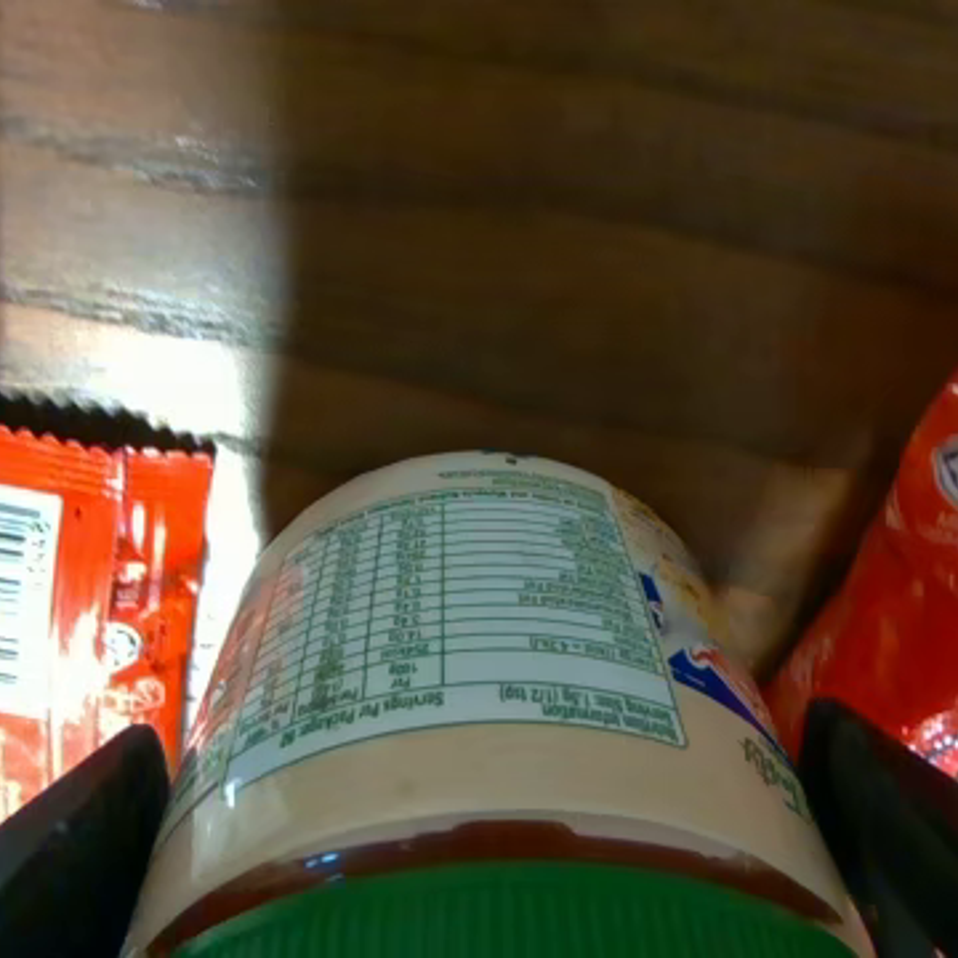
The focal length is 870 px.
Operator: Horizontally, does moving the gripper right lead away from the red snack bag @ (75, 517)? Answer in JSON.
Robot: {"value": true}
Operator: If the camera-carrying gripper advances 10 mm, do the fingertips travel past the point even with the red snack bag @ (75, 517)? Answer in JSON.
Robot: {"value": false}
